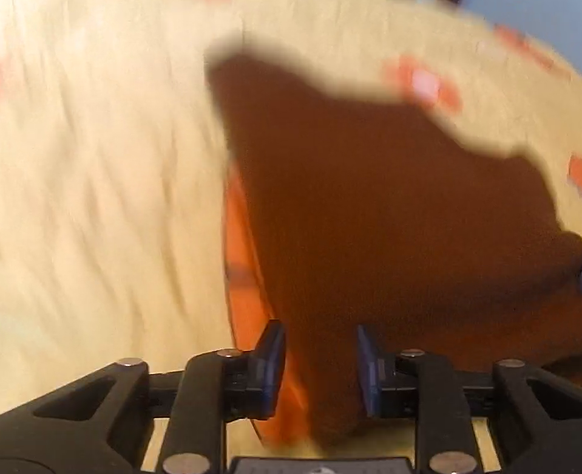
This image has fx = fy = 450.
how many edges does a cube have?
a cube has 12 edges.
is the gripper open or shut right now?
it's open, with a gap between its two fingers.
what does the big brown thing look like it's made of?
some kind of soft fabric
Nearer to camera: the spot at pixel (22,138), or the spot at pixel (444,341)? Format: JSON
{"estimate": "spot at pixel (444,341)"}
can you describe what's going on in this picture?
a black gripper is reaching over a pale yellow sheet with some reddish flower-like patches on it. a dark brown piece of cloth is in front of it, with a strip of bright orange showing along its left edge. the picture is fairly blurry.
